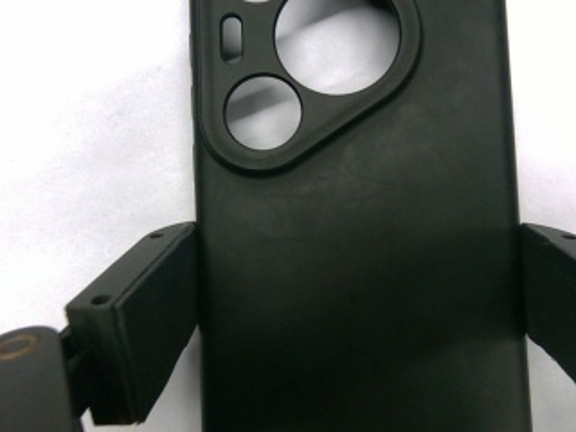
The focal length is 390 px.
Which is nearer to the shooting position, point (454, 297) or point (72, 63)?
point (454, 297)

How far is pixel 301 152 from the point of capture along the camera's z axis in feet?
0.27

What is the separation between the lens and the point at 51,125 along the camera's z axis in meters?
0.11

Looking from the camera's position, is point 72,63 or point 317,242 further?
point 72,63

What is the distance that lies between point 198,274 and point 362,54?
0.07m

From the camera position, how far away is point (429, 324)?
0.261 feet

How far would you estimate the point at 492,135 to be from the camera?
3.16 inches

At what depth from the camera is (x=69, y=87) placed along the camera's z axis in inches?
4.23

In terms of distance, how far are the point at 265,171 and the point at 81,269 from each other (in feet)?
0.19

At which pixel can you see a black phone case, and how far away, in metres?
[357,224], 0.081 metres

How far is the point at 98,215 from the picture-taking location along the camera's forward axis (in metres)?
0.10

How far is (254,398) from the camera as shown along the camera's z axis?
3.28 inches

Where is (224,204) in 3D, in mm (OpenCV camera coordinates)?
(-13, -2, 84)

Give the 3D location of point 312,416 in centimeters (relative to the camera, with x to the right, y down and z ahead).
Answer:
(0.5, 4.2, 8.2)

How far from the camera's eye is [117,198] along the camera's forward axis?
4.12 inches

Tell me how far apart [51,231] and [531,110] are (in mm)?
129
